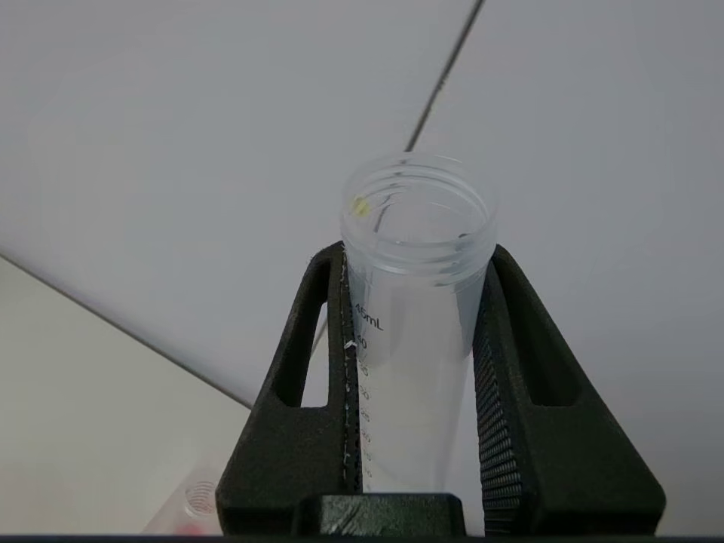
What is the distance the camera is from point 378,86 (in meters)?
0.31

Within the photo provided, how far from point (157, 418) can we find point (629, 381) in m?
0.40

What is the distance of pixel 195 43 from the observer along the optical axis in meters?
0.34

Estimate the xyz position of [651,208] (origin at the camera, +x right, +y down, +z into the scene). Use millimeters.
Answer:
(174, -38, 292)

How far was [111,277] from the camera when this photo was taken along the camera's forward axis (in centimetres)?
48.4

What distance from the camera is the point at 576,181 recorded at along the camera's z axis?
300 mm

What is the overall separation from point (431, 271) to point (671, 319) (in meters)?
0.26

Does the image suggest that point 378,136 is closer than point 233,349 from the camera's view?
Yes

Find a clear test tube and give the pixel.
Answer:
(418, 227)

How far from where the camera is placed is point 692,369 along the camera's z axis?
33.0 centimetres

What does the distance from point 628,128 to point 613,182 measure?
0.03 m

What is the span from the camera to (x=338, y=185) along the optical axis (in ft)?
1.16

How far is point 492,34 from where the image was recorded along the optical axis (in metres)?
0.28

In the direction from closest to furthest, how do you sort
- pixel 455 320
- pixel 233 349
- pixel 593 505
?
pixel 593 505, pixel 455 320, pixel 233 349

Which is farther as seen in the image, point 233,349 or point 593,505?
point 233,349

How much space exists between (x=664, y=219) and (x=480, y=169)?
115 mm

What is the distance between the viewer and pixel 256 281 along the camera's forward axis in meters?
0.42

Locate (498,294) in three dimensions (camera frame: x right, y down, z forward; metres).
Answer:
(0.040, 0.007, 0.145)
